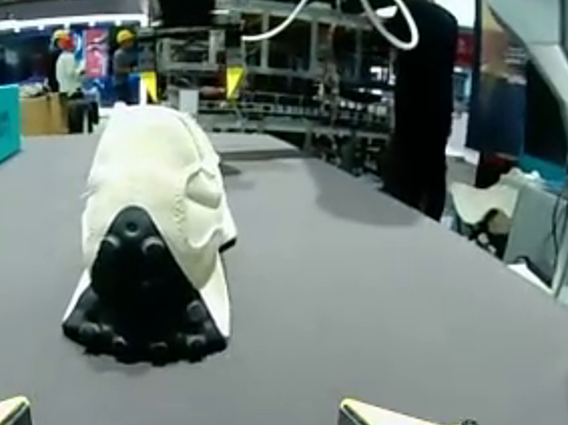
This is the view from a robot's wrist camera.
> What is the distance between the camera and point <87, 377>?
Maybe 17.5 cm.
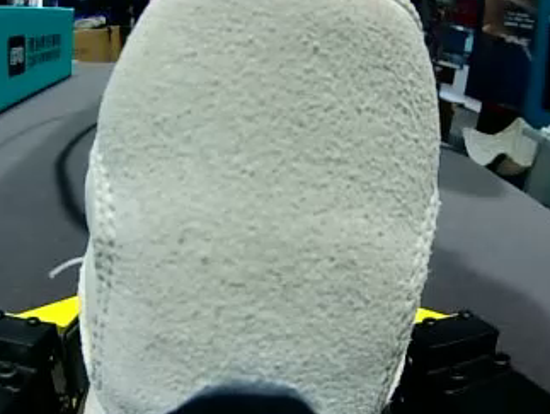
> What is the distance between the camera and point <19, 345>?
Maybe 5.7 cm.
